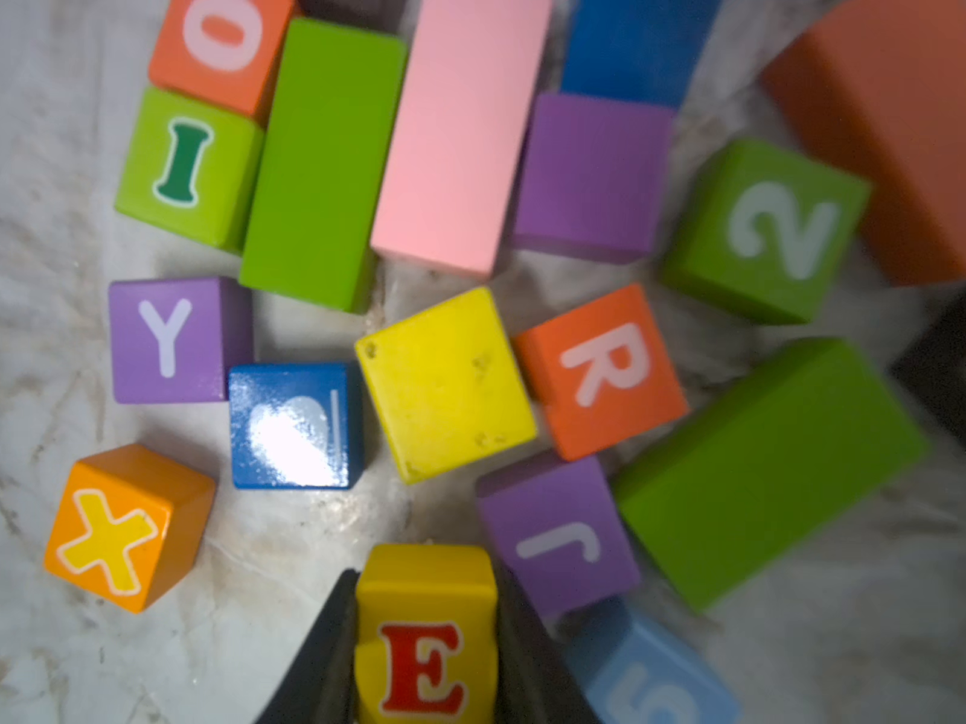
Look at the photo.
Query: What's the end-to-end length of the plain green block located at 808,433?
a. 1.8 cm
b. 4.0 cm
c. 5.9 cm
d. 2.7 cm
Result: c.
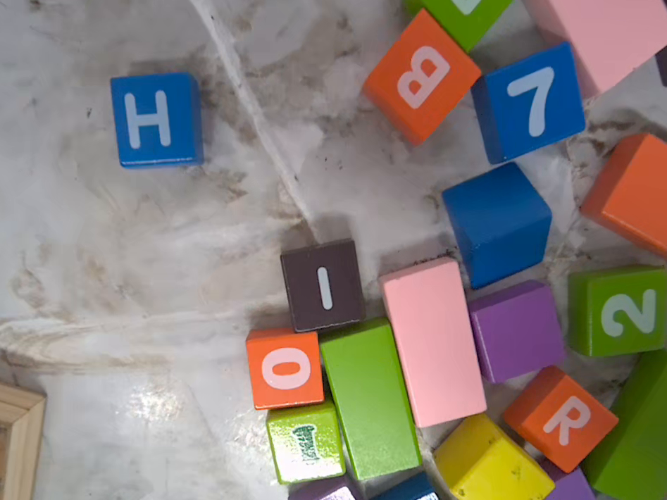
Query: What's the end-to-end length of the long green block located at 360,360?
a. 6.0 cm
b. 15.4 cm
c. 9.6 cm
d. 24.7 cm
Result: a.
